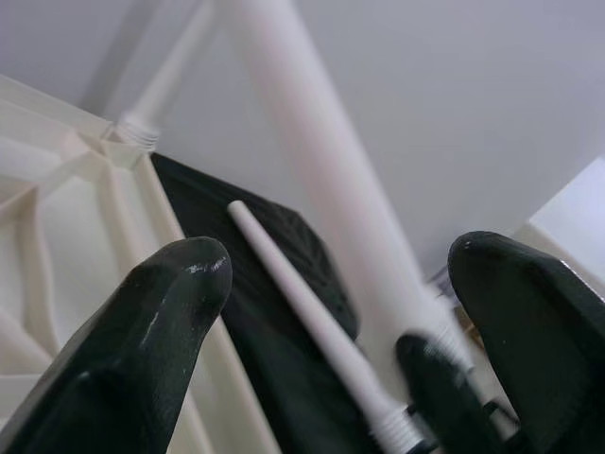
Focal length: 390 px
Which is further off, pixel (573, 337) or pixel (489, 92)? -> Pixel (489, 92)
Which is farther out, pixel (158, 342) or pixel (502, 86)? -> Pixel (502, 86)
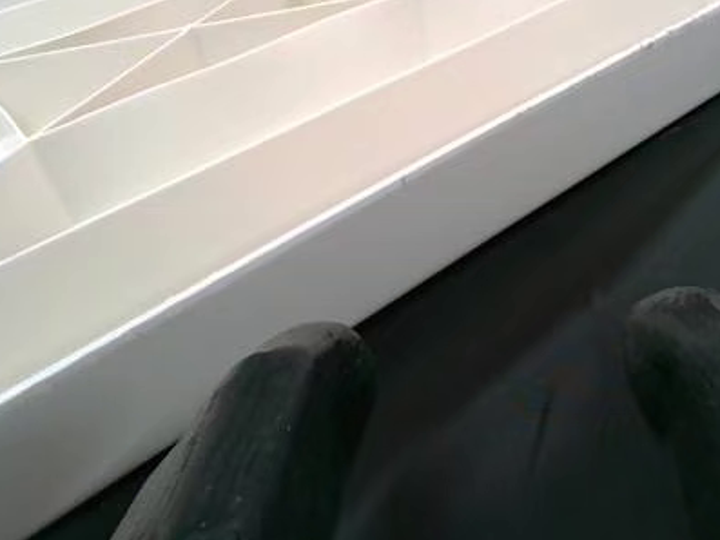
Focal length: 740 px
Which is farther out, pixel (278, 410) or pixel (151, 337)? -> Pixel (151, 337)
